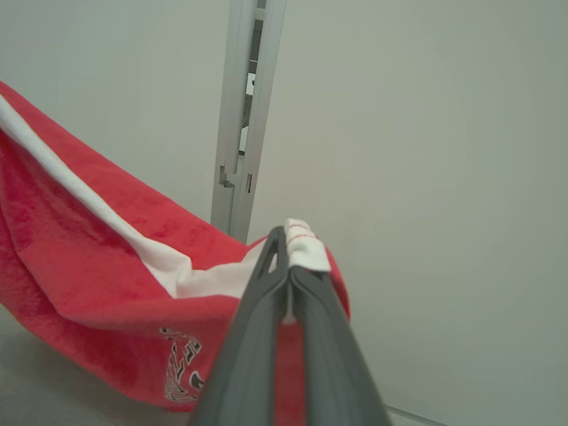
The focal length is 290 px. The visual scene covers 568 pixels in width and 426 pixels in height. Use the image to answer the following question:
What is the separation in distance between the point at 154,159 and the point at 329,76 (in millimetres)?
359

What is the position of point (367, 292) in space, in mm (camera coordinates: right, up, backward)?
(157, -148, -545)

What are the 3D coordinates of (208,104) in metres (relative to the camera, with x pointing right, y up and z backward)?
(-0.131, 0.191, -0.510)

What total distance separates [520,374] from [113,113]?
906 millimetres

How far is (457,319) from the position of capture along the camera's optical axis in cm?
51.9

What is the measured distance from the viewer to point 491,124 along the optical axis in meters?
0.42

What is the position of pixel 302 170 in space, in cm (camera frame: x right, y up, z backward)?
(3.3, 7.3, -50.8)

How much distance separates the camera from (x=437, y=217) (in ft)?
1.56

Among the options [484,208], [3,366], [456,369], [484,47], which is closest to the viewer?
[3,366]

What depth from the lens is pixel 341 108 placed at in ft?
1.52

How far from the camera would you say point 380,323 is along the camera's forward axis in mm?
558

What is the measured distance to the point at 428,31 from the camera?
40.9cm

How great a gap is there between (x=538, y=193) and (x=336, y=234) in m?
0.31

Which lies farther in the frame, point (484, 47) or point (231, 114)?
point (231, 114)

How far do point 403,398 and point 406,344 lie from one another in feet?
0.46

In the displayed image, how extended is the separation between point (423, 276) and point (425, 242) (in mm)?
63

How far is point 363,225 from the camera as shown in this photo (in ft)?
1.68

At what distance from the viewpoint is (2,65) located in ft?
1.89

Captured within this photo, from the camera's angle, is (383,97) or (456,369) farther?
(456,369)

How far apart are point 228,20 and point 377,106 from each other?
275 millimetres

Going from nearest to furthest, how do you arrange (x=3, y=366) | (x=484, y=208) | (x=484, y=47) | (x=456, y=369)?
(x=3, y=366)
(x=484, y=47)
(x=484, y=208)
(x=456, y=369)

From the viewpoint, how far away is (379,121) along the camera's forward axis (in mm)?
458

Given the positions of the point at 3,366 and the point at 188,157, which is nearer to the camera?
the point at 3,366
